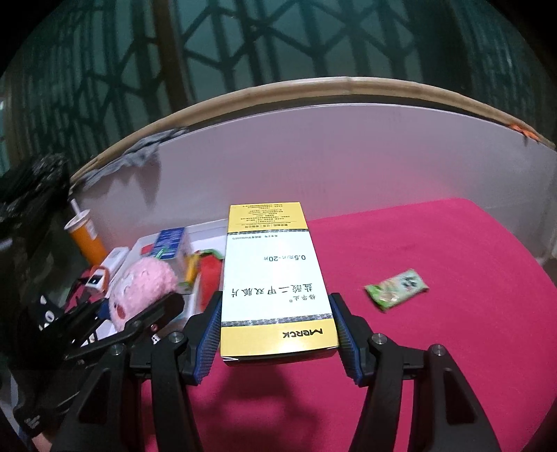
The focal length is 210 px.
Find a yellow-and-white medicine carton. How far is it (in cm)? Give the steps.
Position in the image: (273, 278)
Opposite edges: (223, 283), (321, 274)
Size in the image = sqrt((321 - 223)**2 + (283 - 274)**2) = 98 px
Actual size ~ 5.2 cm
Distance from the camera = focal length * actual size / size in the image = 210 * 5.2 / 98 = 11.1 cm
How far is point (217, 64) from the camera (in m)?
0.455
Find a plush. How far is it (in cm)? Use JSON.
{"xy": [143, 289], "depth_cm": 12.6}
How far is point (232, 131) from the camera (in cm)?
36.9
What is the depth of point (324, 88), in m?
0.350
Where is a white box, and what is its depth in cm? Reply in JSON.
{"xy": [205, 231], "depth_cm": 47.7}
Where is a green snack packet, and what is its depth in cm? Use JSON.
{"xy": [397, 289], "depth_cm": 26.4}
